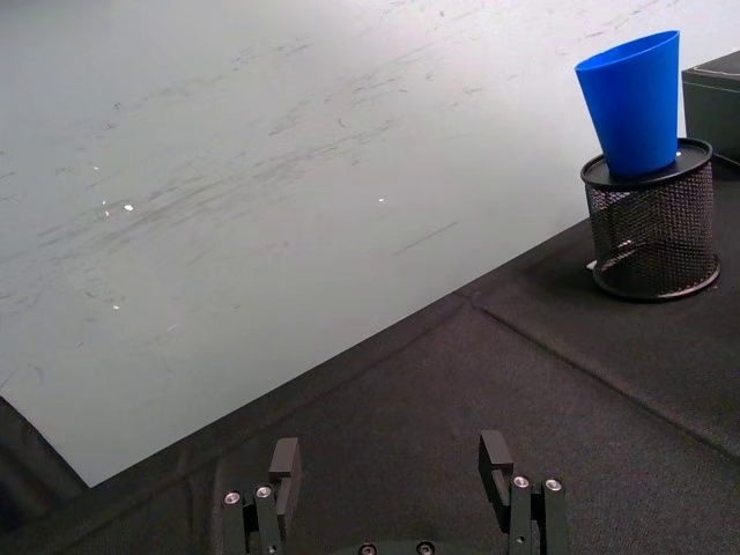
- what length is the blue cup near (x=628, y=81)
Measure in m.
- about 0.092 metres
